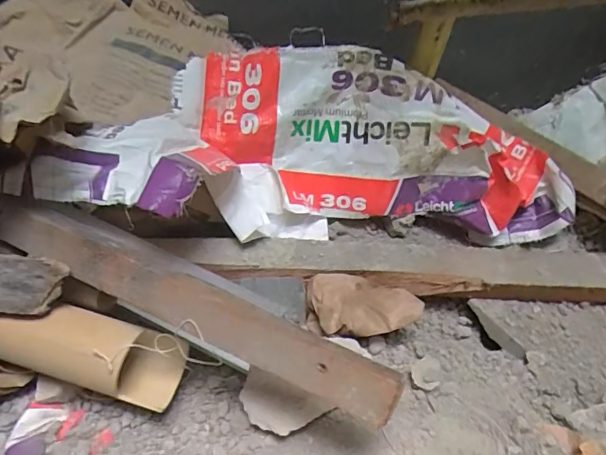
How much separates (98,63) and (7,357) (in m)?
0.425

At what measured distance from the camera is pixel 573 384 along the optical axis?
0.548m

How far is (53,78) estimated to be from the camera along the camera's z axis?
0.460 m

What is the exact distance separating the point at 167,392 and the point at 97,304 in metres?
0.112

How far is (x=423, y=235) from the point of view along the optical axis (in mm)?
718

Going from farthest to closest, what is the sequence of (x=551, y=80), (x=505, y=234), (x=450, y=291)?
(x=551, y=80) > (x=505, y=234) > (x=450, y=291)

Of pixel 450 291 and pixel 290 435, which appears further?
pixel 450 291

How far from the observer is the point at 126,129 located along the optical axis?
544 mm

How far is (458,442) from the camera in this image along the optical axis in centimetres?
45.7

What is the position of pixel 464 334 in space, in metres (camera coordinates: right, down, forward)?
(0.210, 0.139, 0.623)

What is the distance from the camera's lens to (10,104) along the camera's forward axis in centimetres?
44.4

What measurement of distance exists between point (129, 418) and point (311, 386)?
0.221m

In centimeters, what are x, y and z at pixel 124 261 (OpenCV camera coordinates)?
(-16.1, 3.1, 43.3)

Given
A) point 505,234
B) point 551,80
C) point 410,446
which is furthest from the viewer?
point 551,80

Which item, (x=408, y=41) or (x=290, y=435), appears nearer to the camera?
(x=290, y=435)

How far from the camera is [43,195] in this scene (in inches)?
19.71

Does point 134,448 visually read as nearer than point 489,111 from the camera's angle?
Yes

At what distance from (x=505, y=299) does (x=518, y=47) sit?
1.742ft

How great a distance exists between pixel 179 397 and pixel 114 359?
0.335ft

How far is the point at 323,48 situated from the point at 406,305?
365mm

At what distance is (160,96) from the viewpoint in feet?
2.092

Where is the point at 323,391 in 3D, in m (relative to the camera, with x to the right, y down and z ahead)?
(0.017, 0.131, 0.383)

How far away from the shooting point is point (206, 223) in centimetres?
60.7
